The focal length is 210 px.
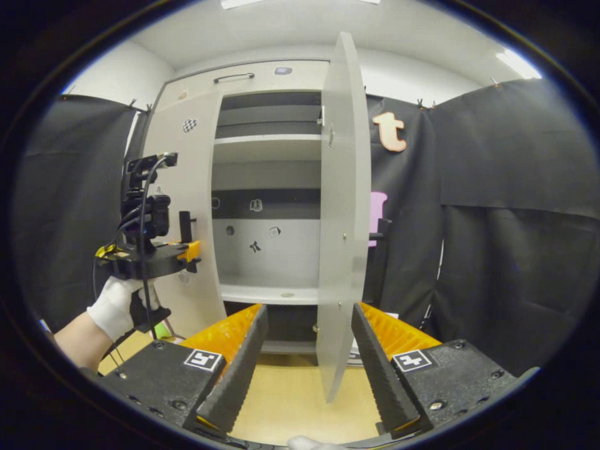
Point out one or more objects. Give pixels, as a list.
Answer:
- wooden floor (288, 399)

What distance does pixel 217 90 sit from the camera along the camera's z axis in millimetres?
393

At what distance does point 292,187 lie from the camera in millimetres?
713

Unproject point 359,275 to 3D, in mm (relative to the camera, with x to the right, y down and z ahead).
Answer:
(51, 50, 165)

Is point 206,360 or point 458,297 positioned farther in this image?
point 458,297

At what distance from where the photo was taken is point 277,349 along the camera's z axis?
0.586m

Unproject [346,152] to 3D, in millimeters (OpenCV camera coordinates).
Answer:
(46, -82, 185)

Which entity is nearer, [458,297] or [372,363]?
[372,363]

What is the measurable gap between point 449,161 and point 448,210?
317mm

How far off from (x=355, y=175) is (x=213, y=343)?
168 mm

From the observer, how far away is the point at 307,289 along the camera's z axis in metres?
0.625

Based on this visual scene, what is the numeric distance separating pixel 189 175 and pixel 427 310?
152.1 centimetres

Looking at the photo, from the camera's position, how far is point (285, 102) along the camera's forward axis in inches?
18.80

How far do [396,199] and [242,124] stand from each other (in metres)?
0.840

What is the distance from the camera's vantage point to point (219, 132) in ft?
2.191

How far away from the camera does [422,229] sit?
98.0 centimetres

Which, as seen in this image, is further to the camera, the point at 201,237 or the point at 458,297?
the point at 458,297

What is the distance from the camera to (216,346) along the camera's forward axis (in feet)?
0.276
